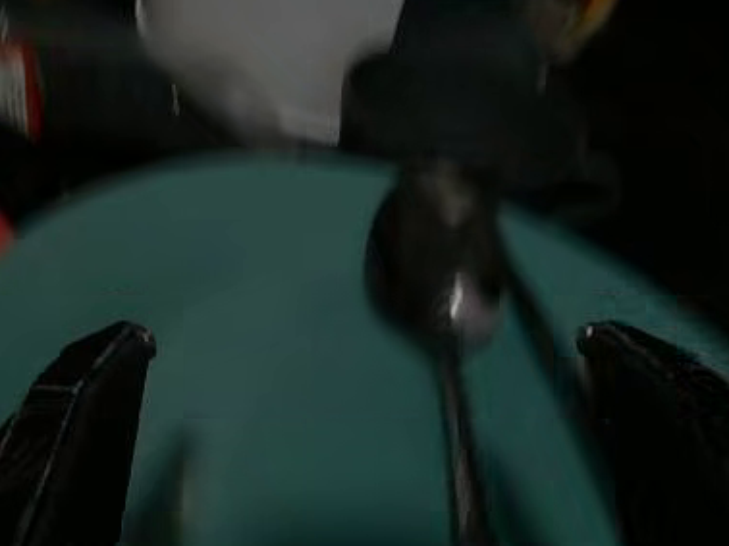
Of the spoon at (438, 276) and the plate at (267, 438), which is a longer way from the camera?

the spoon

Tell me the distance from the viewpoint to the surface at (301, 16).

0.327 m

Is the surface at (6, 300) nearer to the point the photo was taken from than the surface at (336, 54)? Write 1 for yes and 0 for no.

1

